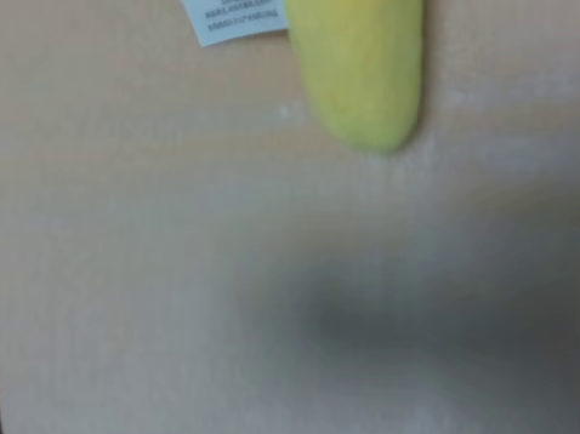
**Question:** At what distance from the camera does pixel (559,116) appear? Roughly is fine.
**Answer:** 28 cm

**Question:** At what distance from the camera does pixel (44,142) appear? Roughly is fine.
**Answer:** 27 cm

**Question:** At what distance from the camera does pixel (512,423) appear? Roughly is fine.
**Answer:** 31 cm

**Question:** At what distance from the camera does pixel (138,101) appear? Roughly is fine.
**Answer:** 27 cm

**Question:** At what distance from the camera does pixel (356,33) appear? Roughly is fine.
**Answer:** 22 cm

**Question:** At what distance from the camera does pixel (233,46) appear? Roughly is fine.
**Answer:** 27 cm

